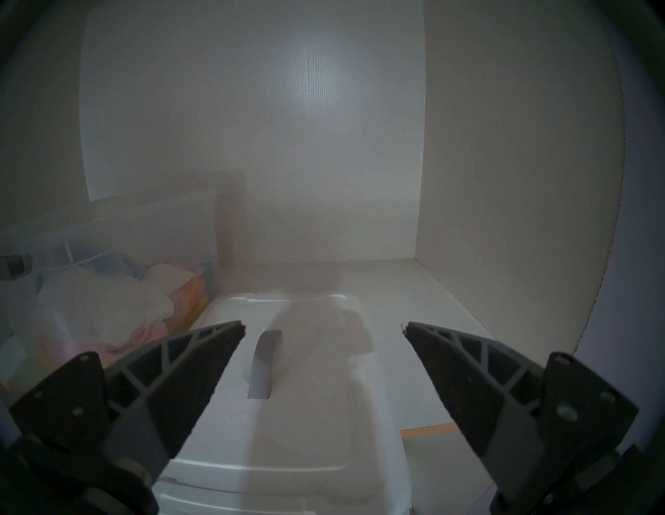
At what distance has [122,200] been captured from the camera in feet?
2.123

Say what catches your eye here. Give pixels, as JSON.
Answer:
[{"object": "wrinkled white clothing", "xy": [103, 309]}]

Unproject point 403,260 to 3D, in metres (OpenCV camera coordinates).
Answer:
(0.220, 0.017, 0.737)

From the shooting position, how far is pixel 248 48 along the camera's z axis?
0.542 metres

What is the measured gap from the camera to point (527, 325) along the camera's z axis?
319 millimetres

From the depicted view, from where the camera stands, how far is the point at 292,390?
0.294 meters

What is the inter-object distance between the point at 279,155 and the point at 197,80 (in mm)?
280

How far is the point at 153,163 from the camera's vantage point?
62.1 cm

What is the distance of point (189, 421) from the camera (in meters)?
0.069

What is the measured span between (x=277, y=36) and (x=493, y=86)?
502 mm

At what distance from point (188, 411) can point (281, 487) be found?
7.64 inches

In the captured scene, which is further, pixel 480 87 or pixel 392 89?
pixel 392 89

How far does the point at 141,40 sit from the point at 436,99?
2.528ft

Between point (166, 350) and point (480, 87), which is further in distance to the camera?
point (480, 87)

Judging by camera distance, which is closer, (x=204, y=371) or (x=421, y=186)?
(x=204, y=371)

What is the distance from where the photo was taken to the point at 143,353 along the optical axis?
6.7cm

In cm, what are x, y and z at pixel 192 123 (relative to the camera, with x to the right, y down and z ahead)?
(-34.6, -33.2, 59.5)

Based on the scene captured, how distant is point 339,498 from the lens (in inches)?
7.02
